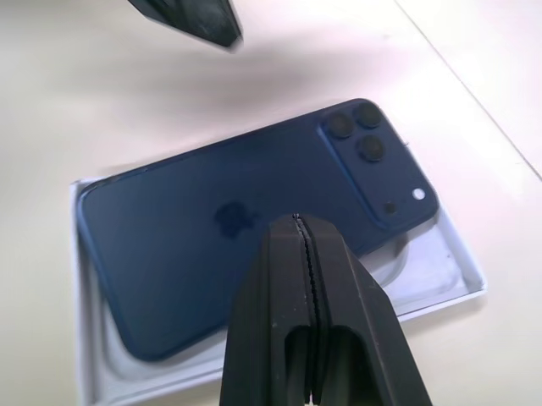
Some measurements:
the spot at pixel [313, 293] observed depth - 2.5 in.
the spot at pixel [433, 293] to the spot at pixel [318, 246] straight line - 5.0 in.
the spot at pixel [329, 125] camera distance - 7.3 in.
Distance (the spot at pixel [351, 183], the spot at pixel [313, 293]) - 4.7 in.
